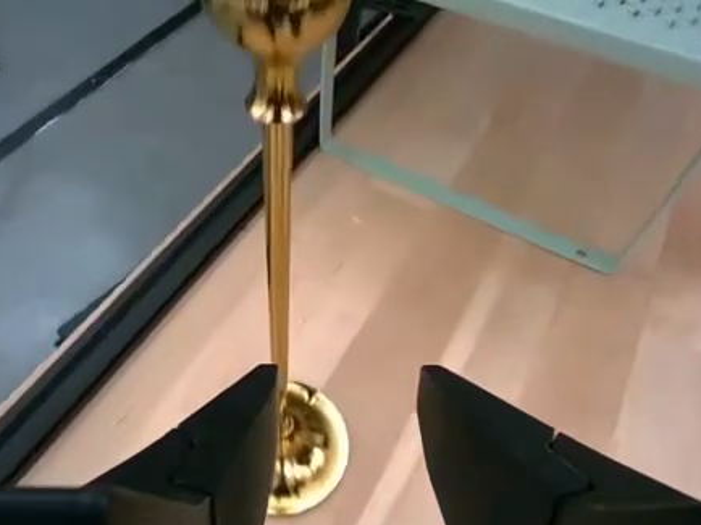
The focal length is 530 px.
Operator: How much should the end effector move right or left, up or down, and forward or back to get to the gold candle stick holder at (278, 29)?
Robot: 1.3cm left, 6.7cm up and 0.3cm back
